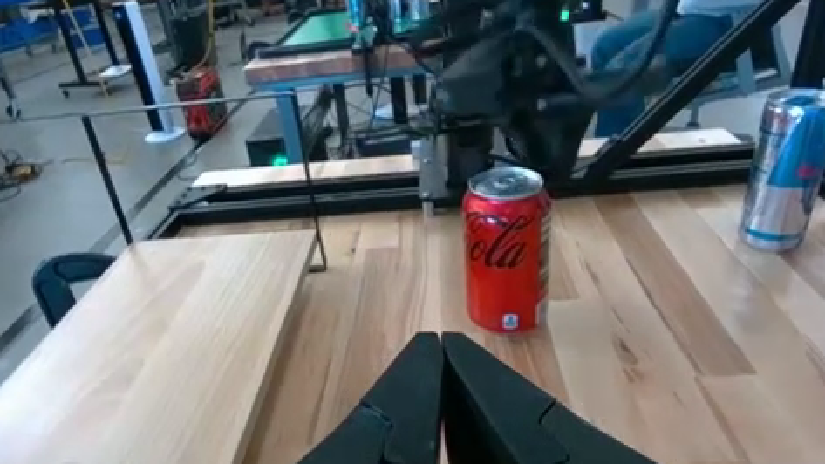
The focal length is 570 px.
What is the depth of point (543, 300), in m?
0.451
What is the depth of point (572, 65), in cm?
37.7
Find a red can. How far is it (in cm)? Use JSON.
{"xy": [504, 204], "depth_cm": 39.6}
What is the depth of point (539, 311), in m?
0.456
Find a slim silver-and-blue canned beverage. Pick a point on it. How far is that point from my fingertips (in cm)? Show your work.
Where the fingertips would meet: pixel (443, 360), depth ≈ 11.0 cm
Slim silver-and-blue canned beverage: pixel (803, 109), depth ≈ 44.8 cm
Ahead = object depth - fingertip depth = 44.8 - 11.0 = 33.8 cm
Right of the fingertips ≈ 32.0 cm
Down from the fingertips ≈ -14.1 cm
Straight-line distance = sqrt(ahead^2 + right^2 + down^2) = sqrt(33.8^2 + 32.0^2 + (-14.1)^2) = 48.6 cm
